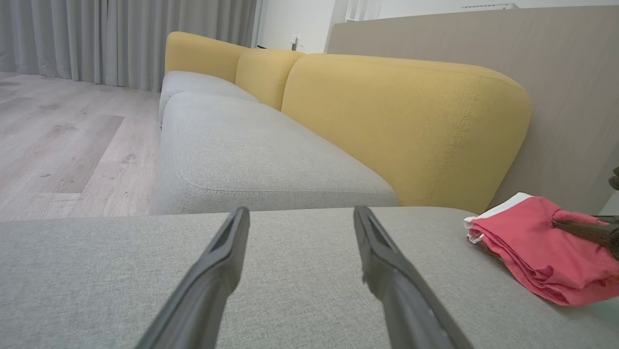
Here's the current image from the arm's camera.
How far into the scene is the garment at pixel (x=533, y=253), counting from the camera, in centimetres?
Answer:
33.2 cm.
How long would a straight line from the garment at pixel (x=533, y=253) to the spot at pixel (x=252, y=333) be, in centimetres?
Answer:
36.0 cm.
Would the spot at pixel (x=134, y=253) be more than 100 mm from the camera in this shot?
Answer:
Yes.
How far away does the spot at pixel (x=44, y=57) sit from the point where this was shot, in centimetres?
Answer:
246.6 cm.
